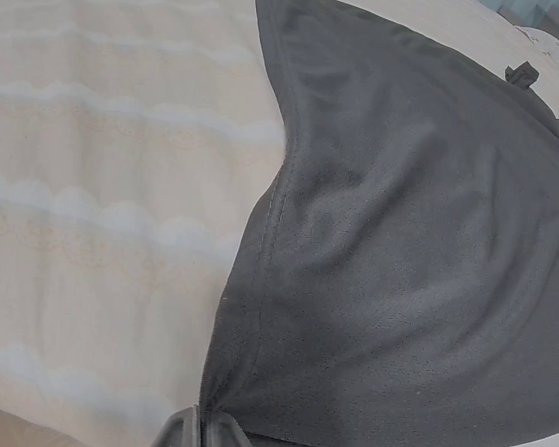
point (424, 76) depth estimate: 0.271 m
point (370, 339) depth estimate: 0.127 m
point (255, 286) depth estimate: 0.119 m
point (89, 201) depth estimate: 0.117 m
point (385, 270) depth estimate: 0.144 m
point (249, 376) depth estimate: 0.105 m
